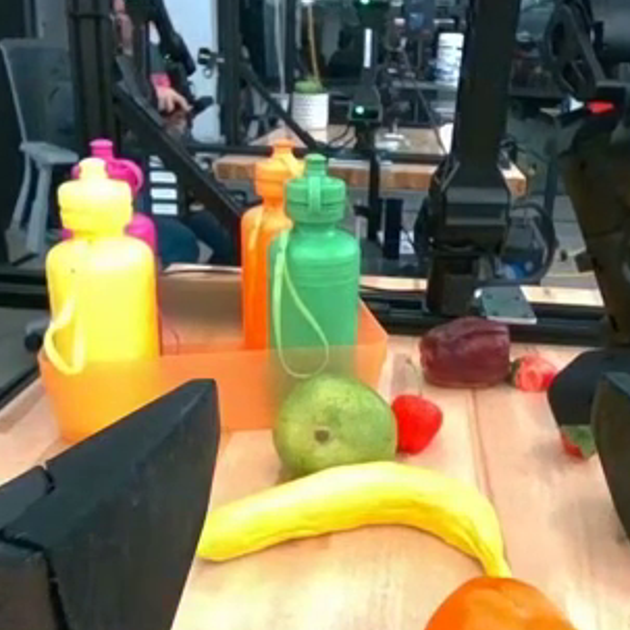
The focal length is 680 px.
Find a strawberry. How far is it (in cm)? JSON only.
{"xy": [418, 416], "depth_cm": 49.0}
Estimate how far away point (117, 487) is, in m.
0.07
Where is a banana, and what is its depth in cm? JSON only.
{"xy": [350, 497], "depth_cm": 39.5}
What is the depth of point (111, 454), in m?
0.08
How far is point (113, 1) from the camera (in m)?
0.62
